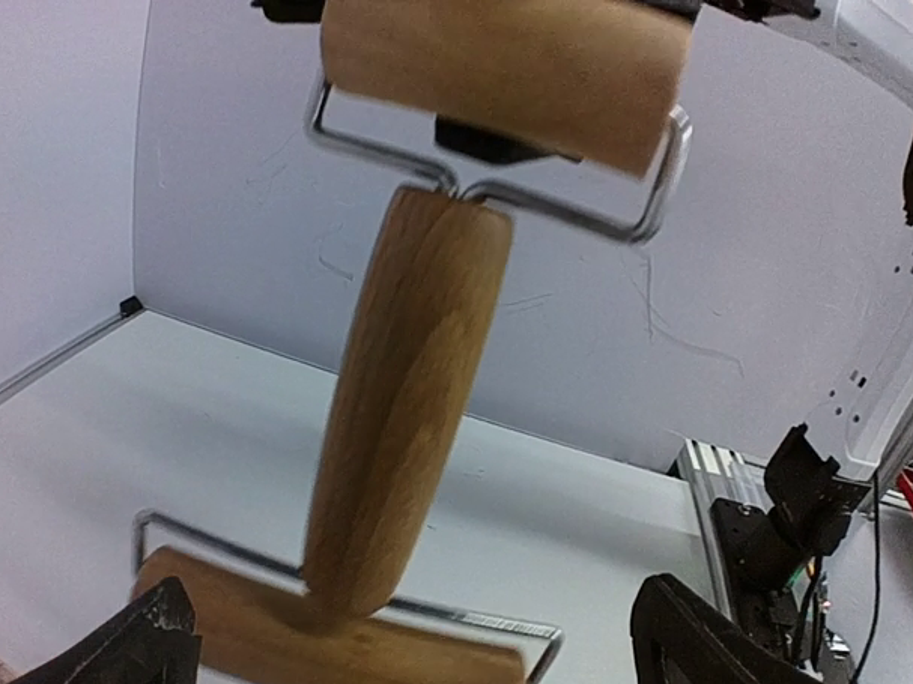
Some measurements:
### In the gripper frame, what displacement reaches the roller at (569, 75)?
0.9 inches right / 3.8 inches up / 0.7 inches forward

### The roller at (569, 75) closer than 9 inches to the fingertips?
yes

